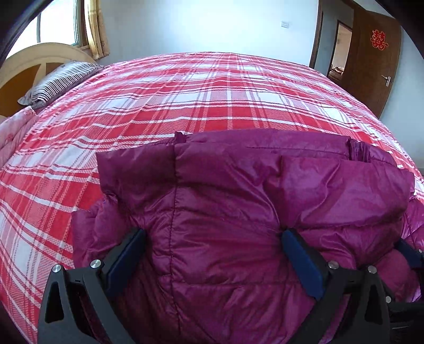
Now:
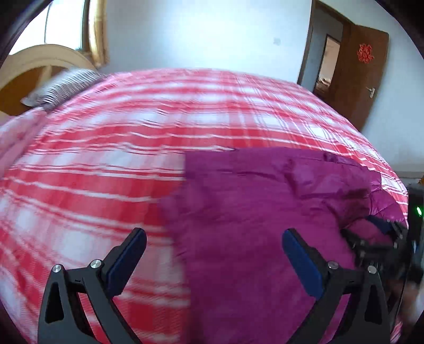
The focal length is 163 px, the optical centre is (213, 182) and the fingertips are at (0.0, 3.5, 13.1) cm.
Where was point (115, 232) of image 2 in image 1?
[44, 246]
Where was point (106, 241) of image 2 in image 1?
[38, 255]
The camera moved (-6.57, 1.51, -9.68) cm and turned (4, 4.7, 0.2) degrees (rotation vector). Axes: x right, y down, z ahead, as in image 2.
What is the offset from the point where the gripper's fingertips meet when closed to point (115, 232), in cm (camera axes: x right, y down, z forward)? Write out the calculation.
Same point in image 1: (44, 246)
Lens distortion: too large to triangulate
Estimated depth ≈ 16.4 cm
Right of the camera ≈ -11.8 cm
Down from the camera ≈ 6.1 cm
Offset = (right, down, depth) - fingertips = (-11.8, 6.1, 16.4) - (0.0, 3.5, 13.1) = (-11.8, 2.6, 3.3) cm
Would closing now pinch that exact spot? no
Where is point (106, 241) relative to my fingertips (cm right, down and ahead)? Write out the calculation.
Same point in image 1: (38, 255)
Lens distortion: too large to triangulate
Estimated depth ≈ 15.4 cm
Right of the camera ≈ -12.6 cm
Down from the camera ≈ 7.0 cm
Offset = (right, down, depth) - fingertips = (-12.6, 7.0, 15.4) - (0.0, 3.5, 13.1) = (-12.6, 3.5, 2.3) cm
Would closing now pinch that exact spot? no
